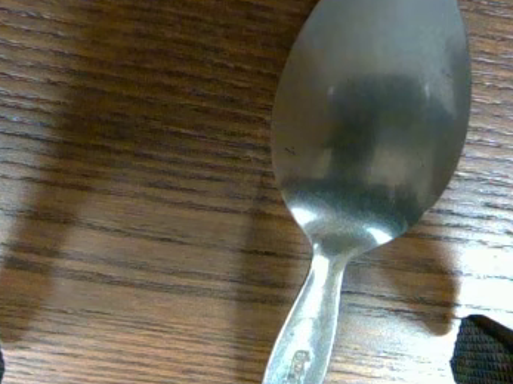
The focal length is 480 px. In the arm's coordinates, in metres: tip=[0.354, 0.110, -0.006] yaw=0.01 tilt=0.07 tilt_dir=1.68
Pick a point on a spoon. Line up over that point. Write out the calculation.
Spoon: at (374, 86)
Spot straight below the gripper: (226, 329)
Offset right in the image ≈ 0.022 m
Offset up in the image ≈ 0.054 m
Image right, in the arm's axes = (cos(yaw), sin(yaw)) = (cos(0.01), sin(0.01)) = (1.000, 0.010)
Image up, in the arm's axes = (-sin(yaw), cos(yaw)) = (-0.010, 1.000)
Move = offset right × image right + offset up × image up = 0.022 × (1.000, 0.010) + 0.054 × (-0.010, 1.000) = (0.021, 0.054) m
New position = tip + move = (0.354, 0.110) + (0.021, 0.054) = (0.375, 0.164) m
Length of the move = √(0.021² + 0.054²) = 0.058 m
Already lined up (within 0.02 m)? 0.058 ≥ 0.02, so no
